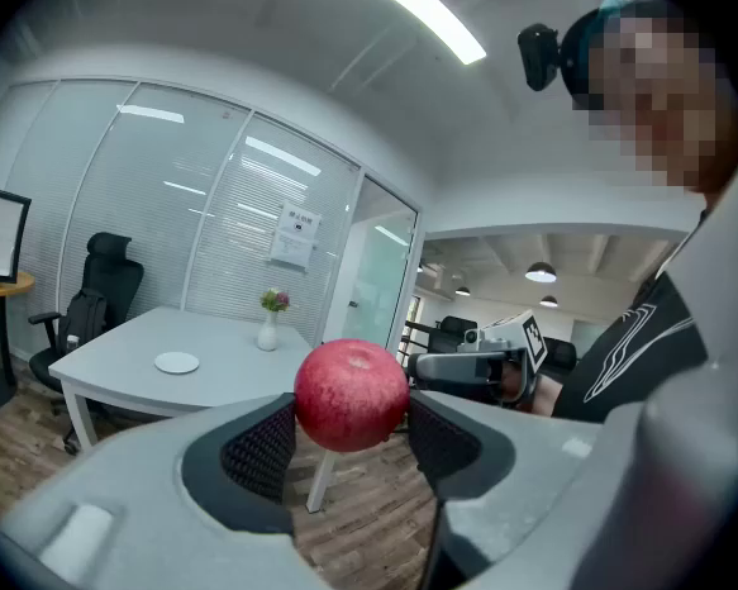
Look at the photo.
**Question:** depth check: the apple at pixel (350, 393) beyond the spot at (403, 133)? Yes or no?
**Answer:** no

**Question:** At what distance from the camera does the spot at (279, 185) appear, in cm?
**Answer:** roughly 131.2 centimetres

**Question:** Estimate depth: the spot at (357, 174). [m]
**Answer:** roughly 1.724 metres

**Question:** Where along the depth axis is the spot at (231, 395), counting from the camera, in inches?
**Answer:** roughly 17.4 inches

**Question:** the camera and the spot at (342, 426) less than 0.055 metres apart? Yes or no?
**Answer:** no

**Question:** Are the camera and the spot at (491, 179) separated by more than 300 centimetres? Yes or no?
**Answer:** no

